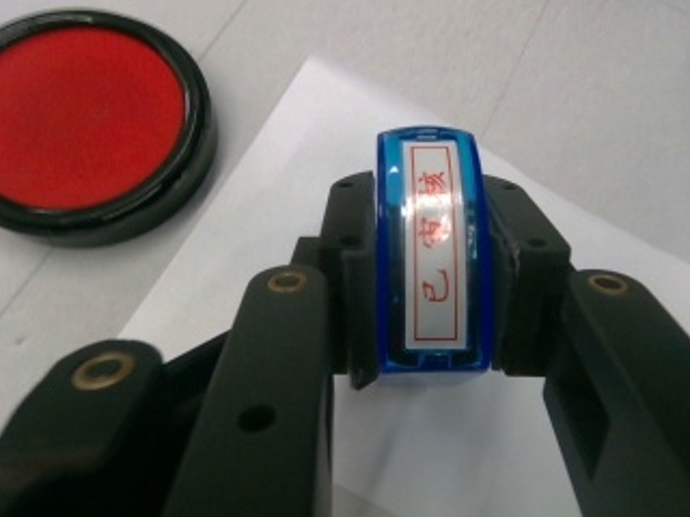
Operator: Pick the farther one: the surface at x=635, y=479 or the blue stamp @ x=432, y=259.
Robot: The blue stamp @ x=432, y=259, by depth.
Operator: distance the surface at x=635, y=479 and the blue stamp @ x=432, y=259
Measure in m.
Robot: approx 0.050 metres
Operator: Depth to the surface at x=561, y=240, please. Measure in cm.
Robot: 8.3 centimetres, roughly.
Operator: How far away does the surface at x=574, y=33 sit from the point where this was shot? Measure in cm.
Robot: 16.3 centimetres.
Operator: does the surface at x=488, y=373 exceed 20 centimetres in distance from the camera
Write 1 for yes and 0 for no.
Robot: 0
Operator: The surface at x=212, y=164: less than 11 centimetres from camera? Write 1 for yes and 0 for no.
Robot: 0
